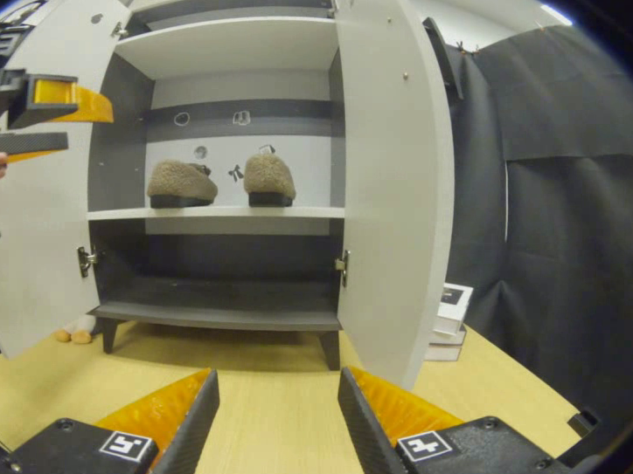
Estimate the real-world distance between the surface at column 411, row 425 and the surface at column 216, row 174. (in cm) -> 69.5 cm.
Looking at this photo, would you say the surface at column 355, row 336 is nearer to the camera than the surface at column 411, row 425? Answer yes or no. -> No.
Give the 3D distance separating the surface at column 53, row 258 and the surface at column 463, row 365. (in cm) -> 81.7 cm.
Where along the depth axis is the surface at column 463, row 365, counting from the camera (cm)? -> 49.1 cm.
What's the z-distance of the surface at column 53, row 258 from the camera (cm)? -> 28.6 cm.
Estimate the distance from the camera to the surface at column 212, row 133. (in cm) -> 63.6 cm.
